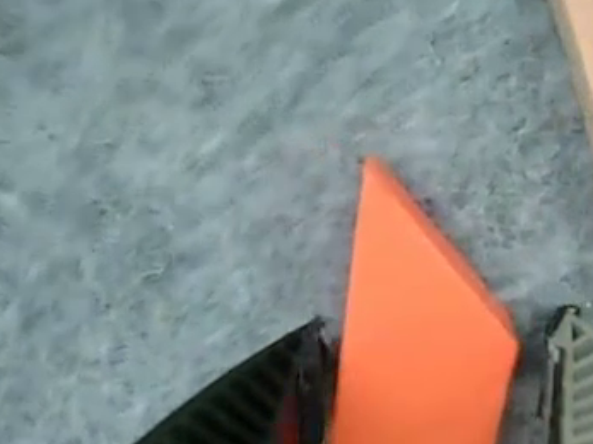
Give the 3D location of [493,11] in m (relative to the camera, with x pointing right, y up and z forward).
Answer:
(0.025, 0.027, 0.097)

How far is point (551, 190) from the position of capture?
0.11m

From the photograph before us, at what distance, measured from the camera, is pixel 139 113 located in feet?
0.35

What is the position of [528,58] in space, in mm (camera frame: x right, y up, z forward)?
(30, 21, 99)

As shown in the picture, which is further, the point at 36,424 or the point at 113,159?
the point at 36,424

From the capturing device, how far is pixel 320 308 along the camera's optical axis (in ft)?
0.38

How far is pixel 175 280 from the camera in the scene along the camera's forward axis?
117mm

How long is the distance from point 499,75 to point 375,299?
3.5 cm

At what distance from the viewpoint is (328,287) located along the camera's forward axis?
0.12 meters

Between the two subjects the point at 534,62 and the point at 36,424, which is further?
the point at 36,424

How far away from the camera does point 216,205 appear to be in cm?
11.1

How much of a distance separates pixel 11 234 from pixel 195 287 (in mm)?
27

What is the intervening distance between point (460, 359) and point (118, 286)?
52 millimetres

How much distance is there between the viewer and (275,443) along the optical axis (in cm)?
10.3

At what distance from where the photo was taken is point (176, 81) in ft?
0.34

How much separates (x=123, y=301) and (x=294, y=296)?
0.085 feet

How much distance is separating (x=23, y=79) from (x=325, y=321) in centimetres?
5.4

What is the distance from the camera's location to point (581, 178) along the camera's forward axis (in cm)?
10.5

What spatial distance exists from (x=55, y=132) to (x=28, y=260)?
2.1cm

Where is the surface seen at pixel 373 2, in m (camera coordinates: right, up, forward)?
(0.010, 0.028, 0.098)
